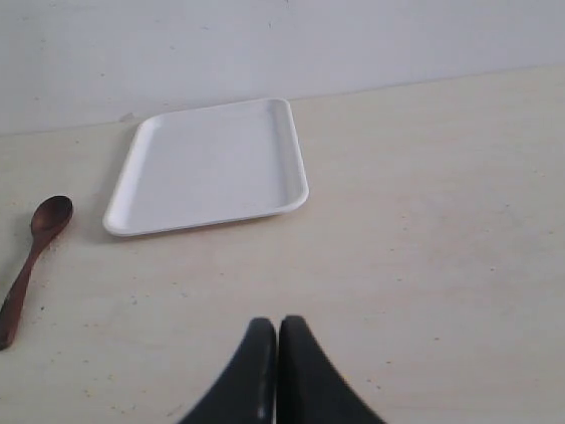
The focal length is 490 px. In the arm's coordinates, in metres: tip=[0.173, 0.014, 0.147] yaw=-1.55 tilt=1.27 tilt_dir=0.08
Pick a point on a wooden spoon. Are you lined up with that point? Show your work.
Wooden spoon: at (53, 215)
Where the gripper would land, going straight down: below the picture
Offset right in the picture: about -0.249 m
Offset up in the picture: about 0.314 m
Picture right, in the arm's axes = (cos(yaw), sin(yaw)) = (cos(-1.55), sin(-1.55)) = (0.021, -1.000)
Picture up, in the arm's axes = (-sin(yaw), cos(yaw)) = (1.000, 0.021)
Move = offset right * picture right + offset up * picture up = -0.249 * (0.021, -1.000) + 0.314 * (1.000, 0.021) = (0.309, 0.256) m
Target = tip + move = (0.173, 0.014) + (0.309, 0.256) = (0.482, 0.270) m
Distance to move = sqrt(0.309^2 + 0.256^2) = 0.401 m
Lined up (within 0.02 m)? 0.401 >= 0.02, so no
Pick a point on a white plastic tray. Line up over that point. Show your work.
White plastic tray: at (223, 163)
Where the gripper would land, going straight down: below the picture
Offset right in the picture: about -0.088 m
Offset up in the picture: about 0.391 m
Picture right, in the arm's axes = (cos(yaw), sin(yaw)) = (cos(-1.55), sin(-1.55)) = (0.021, -1.000)
Picture up, in the arm's axes = (-sin(yaw), cos(yaw)) = (1.000, 0.021)
Move = offset right * picture right + offset up * picture up = -0.088 * (0.021, -1.000) + 0.391 * (1.000, 0.021) = (0.389, 0.096) m
Target = tip + move = (0.173, 0.014) + (0.389, 0.096) = (0.562, 0.110) m
Distance to move = sqrt(0.389^2 + 0.096^2) = 0.401 m
Already lined up (within 0.02 m)? 0.401 >= 0.02, so no
